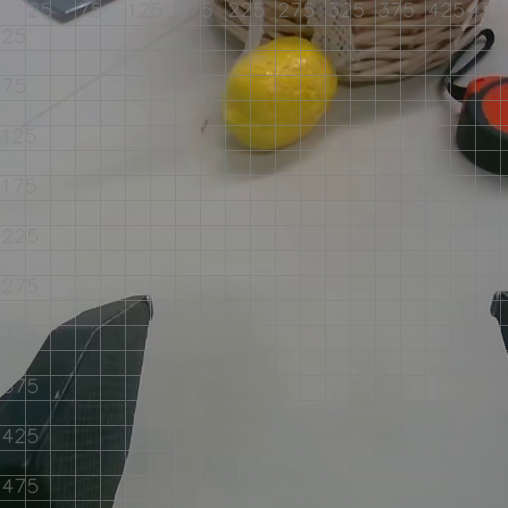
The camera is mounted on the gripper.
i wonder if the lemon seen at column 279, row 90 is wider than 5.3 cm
Yes.
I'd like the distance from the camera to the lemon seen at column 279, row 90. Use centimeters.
25.6 cm.
